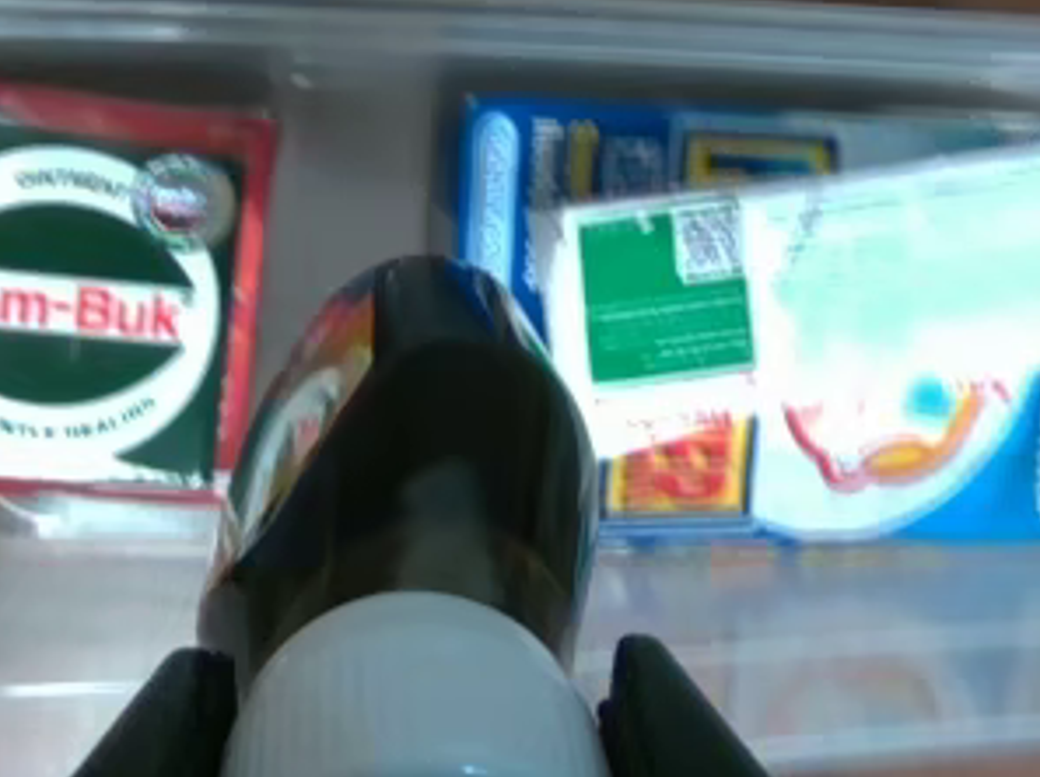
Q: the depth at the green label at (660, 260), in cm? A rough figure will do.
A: 23 cm.
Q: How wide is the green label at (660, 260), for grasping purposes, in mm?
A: 33 mm.
